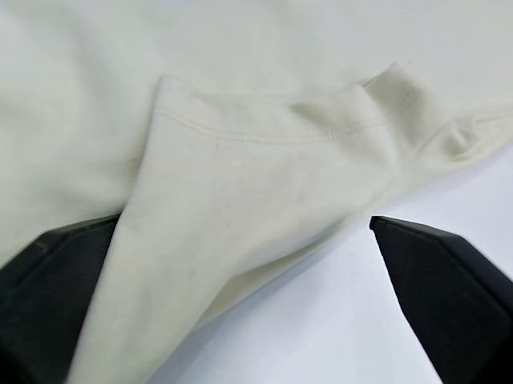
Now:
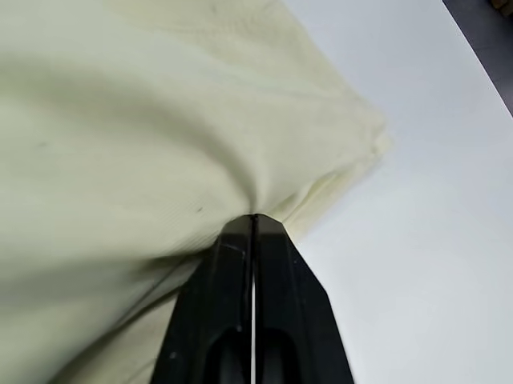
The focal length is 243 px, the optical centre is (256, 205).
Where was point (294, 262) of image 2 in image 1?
on the gripper
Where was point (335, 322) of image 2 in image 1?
on the gripper
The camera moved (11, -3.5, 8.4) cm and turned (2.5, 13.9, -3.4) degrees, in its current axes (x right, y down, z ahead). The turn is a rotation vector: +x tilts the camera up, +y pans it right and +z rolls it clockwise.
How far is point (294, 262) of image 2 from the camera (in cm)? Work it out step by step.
Same point in image 1: it moves with the camera, so can't triangulate
Depth by eye ≈ 6.7 cm
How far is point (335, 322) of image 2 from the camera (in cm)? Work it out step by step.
Same point in image 1: it moves with the camera, so can't triangulate
Depth by eye ≈ 5.7 cm
